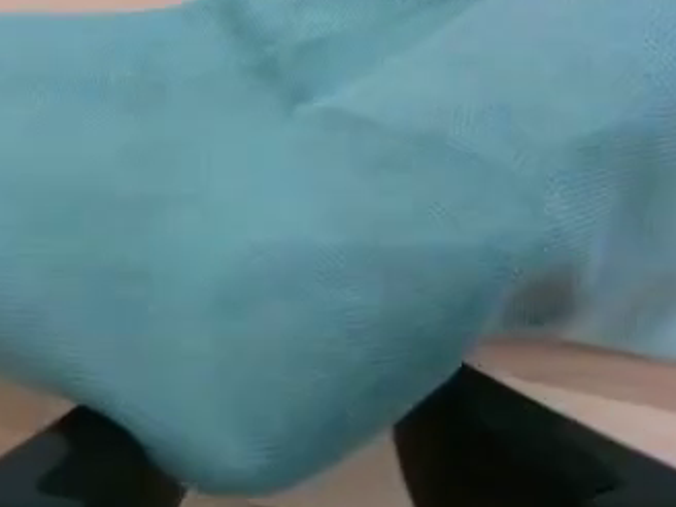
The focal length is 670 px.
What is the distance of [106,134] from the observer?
0.104 metres

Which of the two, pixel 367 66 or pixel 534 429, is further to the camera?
pixel 367 66

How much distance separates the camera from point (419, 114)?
0.343 feet

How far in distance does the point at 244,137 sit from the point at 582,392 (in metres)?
0.078

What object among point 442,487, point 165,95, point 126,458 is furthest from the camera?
point 165,95

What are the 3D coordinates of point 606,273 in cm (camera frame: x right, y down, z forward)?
(4.2, 0.3, 11.4)

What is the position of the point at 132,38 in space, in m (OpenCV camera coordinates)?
(-0.036, -0.038, 0.113)

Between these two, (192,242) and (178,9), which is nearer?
(192,242)

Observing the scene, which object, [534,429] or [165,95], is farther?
[165,95]

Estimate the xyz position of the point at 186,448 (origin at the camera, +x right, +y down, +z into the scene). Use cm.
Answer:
(-2.0, 2.5, 8.5)

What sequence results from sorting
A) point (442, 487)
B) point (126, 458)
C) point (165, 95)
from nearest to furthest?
point (126, 458)
point (442, 487)
point (165, 95)

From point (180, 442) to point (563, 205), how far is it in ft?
0.210

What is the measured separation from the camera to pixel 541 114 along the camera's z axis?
0.342 ft

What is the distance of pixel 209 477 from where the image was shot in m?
0.086

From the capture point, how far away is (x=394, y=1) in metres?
0.119

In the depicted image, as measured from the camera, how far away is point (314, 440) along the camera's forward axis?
0.297 feet

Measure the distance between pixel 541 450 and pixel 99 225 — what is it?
0.218 feet

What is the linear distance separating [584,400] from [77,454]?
0.098 m

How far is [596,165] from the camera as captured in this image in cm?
10.5

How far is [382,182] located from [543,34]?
0.033 metres

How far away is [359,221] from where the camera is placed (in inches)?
3.85

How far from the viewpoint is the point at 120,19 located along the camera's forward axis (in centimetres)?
11.4

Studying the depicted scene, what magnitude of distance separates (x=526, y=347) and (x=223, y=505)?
6.2cm
